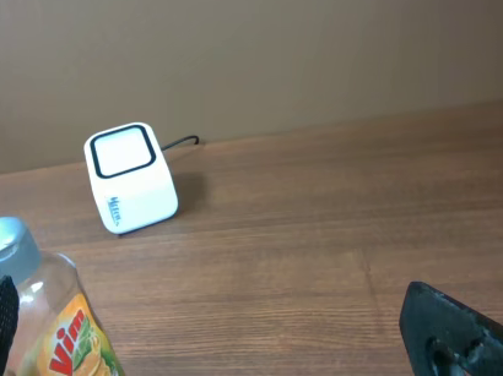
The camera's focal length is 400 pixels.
**Question:** So the gripper opens to 8 inches. Is the white barcode scanner located at x=135, y=196 narrow enough for it?
**Answer:** yes

**Question:** The bottle located at x=59, y=344 stays put while the white barcode scanner located at x=135, y=196 is moved to it. Is that move closer to the camera or farther from the camera?
**Answer:** closer

**Question:** To put the bottle located at x=59, y=344 at the white barcode scanner located at x=135, y=196, which way in the frame must it move? Answer with up or down.
**Answer:** up

